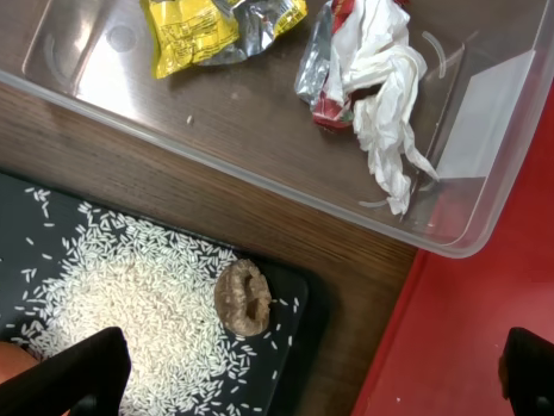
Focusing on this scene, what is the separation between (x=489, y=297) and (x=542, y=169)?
0.375 feet

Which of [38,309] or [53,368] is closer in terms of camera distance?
[53,368]

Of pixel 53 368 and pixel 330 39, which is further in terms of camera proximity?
pixel 330 39

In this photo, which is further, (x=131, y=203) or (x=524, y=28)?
(x=131, y=203)

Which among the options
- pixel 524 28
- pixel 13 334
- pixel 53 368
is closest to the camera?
pixel 53 368

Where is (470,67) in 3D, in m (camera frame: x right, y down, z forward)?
(0.148, -0.108, 0.282)

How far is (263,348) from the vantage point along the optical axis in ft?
0.932

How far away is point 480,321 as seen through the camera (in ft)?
0.955

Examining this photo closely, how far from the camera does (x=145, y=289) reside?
27.9 centimetres

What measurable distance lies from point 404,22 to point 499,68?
69mm

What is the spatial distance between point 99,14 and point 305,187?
188 millimetres

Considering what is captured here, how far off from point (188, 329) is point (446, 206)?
196 mm

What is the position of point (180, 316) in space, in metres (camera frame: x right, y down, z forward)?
(-0.067, 0.076, 0.280)

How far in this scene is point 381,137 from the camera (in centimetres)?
23.2

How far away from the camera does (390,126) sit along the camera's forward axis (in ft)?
0.757

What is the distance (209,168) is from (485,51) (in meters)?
0.219

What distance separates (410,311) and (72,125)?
0.279m

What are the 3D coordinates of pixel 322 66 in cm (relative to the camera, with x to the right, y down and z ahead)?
(3.0, -9.4, 25.4)

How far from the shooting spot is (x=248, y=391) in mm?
284

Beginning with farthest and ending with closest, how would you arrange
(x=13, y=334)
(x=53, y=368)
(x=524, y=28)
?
(x=13, y=334), (x=524, y=28), (x=53, y=368)

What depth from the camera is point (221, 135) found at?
0.286 metres

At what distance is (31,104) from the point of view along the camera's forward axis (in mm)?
281

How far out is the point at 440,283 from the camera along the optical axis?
290 millimetres
